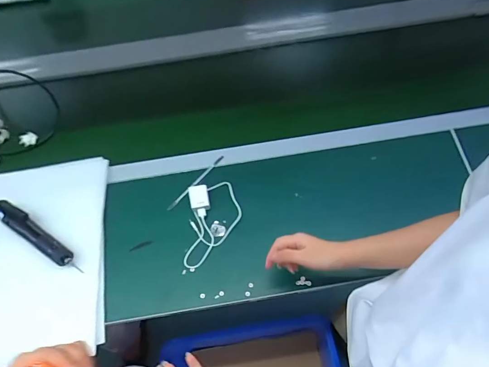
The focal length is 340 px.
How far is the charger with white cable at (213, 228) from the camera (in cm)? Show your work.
Endpoints: (200, 184), (195, 271)
True size ≈ 17.4 cm
Size in the image = √((200 − 195)² + (271 − 184)²) = 87 px
Distance from the camera = focal length × true size / size in the image = 340 × 17.4 / 87 = 68.0 cm
